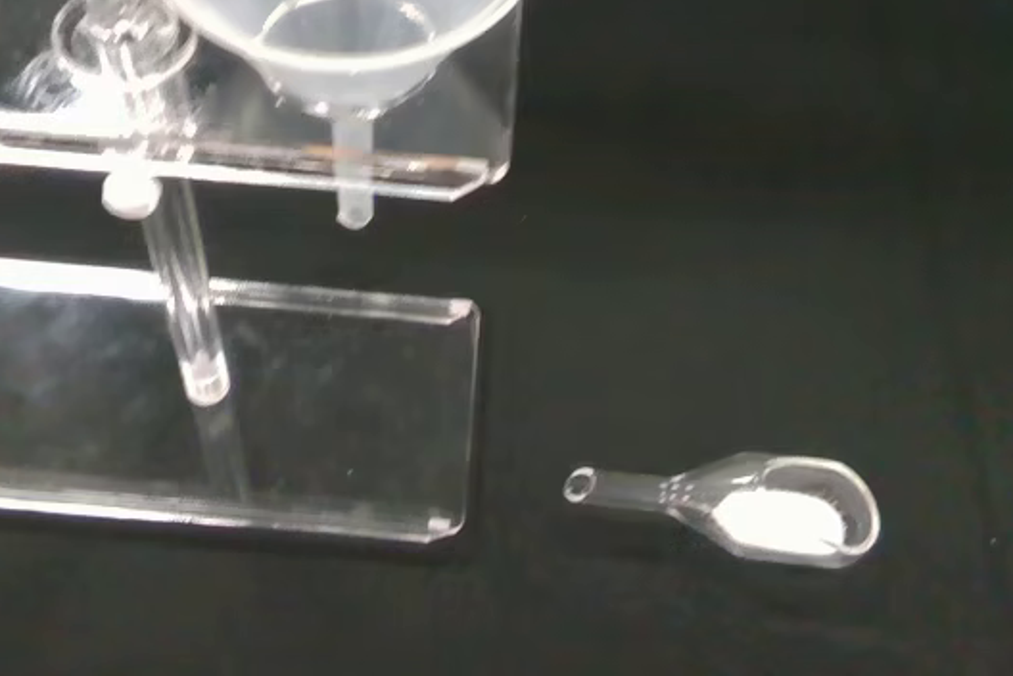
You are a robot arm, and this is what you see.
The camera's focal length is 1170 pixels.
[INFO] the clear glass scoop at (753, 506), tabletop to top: 21 mm
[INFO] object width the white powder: 20 mm
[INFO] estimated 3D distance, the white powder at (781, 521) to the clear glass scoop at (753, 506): 11 mm
